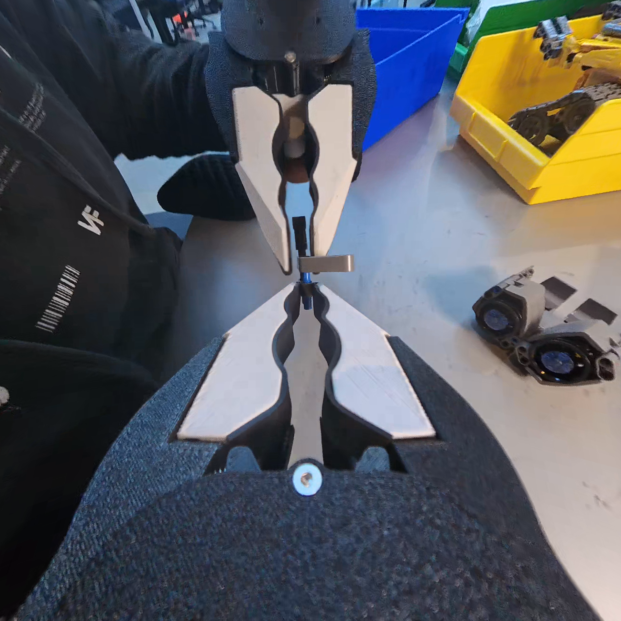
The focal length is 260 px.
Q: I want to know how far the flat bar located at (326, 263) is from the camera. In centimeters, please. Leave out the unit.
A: 13.2
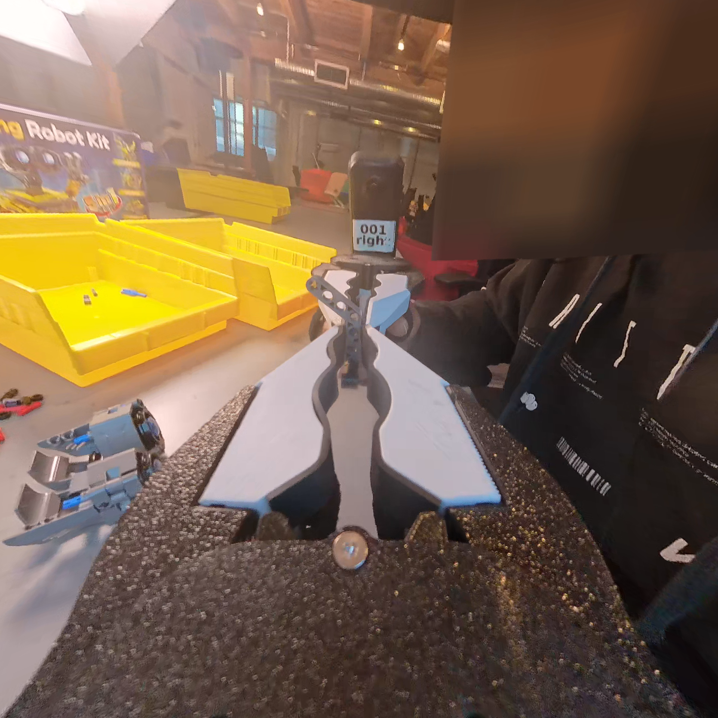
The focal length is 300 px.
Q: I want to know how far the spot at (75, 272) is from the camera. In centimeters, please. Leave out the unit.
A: 47.3
